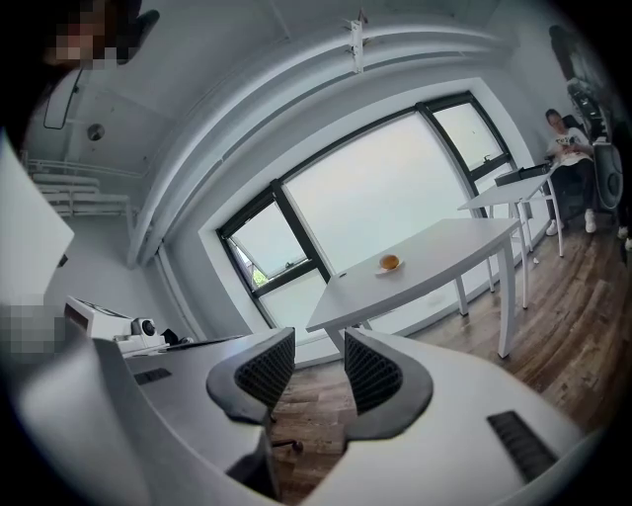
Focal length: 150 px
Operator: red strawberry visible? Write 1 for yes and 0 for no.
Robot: 0
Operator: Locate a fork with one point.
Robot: can't see any fork
